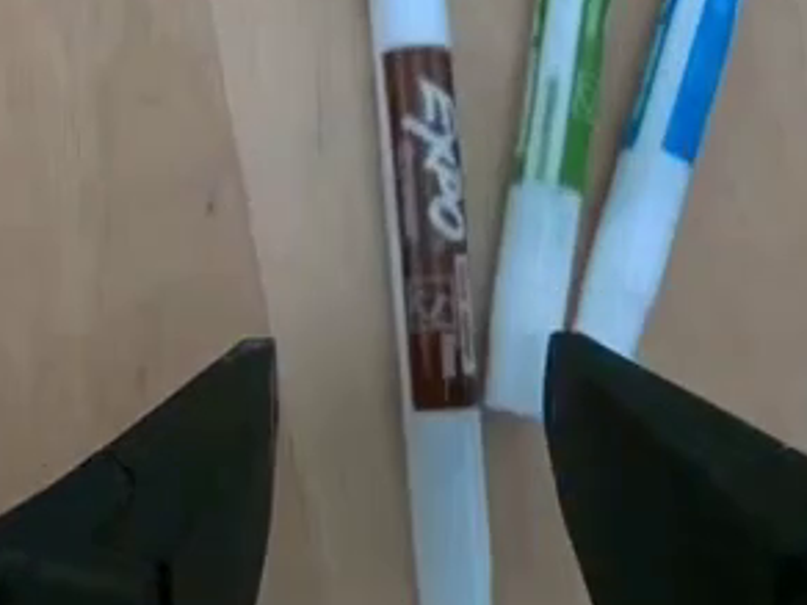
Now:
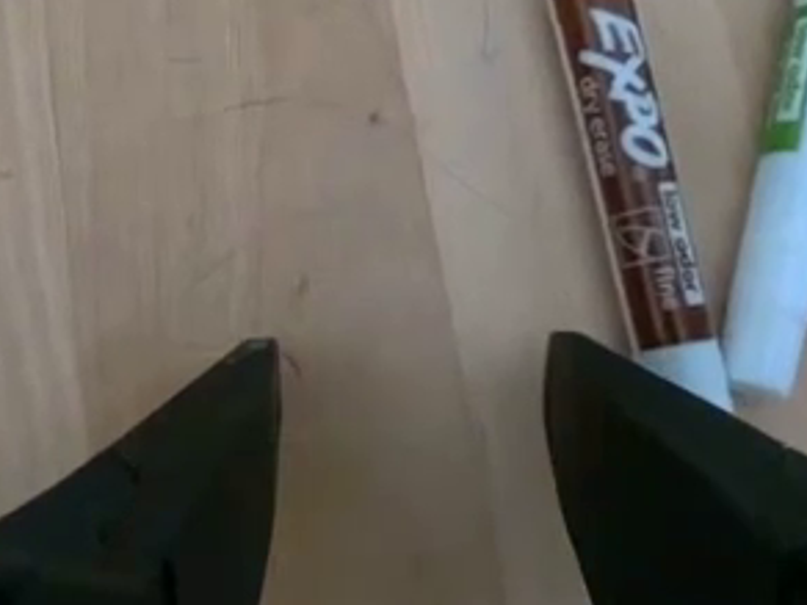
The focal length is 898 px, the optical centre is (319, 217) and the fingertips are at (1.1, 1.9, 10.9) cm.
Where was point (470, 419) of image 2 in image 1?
[298, 487]
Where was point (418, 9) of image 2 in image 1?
[254, 91]
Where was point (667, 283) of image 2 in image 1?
[451, 350]
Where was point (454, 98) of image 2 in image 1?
[286, 184]
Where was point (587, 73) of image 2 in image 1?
[405, 138]
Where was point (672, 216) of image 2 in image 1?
[462, 287]
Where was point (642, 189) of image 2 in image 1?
[441, 259]
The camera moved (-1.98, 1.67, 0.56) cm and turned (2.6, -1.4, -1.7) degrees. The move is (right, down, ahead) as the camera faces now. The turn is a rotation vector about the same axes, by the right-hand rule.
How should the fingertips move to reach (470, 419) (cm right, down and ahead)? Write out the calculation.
In image 1: (298, 487)
Lens distortion: small
Corrected for the turn = (298, 487) rotated by (-2.6, 1.4, 1.7) degrees = (311, 532)
Disparity in x = 311 − 470 = -159 px
Pixels from centre = 311 − 319 = -8 px
Depth = (focal length × move right − pixels from centre × move ahead) ÷ disparity = (898 × (-1.98) − (-8) × 0.56) ÷ (-159) = (-1778.04 − (-4.48)) ÷ (-159) = -1773.56 ÷ (-159) = 11.2 cm
Right of the camera = (x − centre x) × depth ÷ focal length = (470 − 319) × 11.2 ÷ 898 = 1.9 cm
Down from the camera = (y − centre y) × depth ÷ focal length = (419 − 217) × 11.2 ÷ 898 = 2.5 cm
From the fingertips = (right, down, depth) − fingertips = (1.9, 2.5, 11.2) − (1.1, 1.9, 10.9) = (0.8, 0.6, 0.3) cm
If I closed now, would that point be between the fingertips? yes
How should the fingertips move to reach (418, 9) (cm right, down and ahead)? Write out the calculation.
In image 1: (254, 91)
Lens distortion: small
Corrected for the turn = (254, 91) rotated by (-2.6, 1.4, 1.7) degrees = (279, 131)
Disparity in x = 279 − 418 = -139 px
Pixels from centre = 279 − 319 = -40 px
Depth = (focal length × move right − pixels from centre × move ahead) ÷ disparity = (898 × (-1.98) − (-40) × 0.56) ÷ (-139) = (-1778.04 − (-22.4)) ÷ (-139) = -1755.64 ÷ (-139) = 12.6 cm
Right of the camera = (x − centre x) × depth ÷ focal length = (418 − 319) × 12.6 ÷ 898 = 1.4 cm
Down from the camera = (y − centre y) × depth ÷ focal length = (9 − 217) × 12.6 ÷ 898 = -2.9 cm
From the fingertips = (right, down, depth) − fingertips = (1.4, -2.9, 12.6) − (1.1, 1.9, 10.9) = (0.3, -4.8, 1.7) cm
If I closed now, would that point be between the fingertips? no
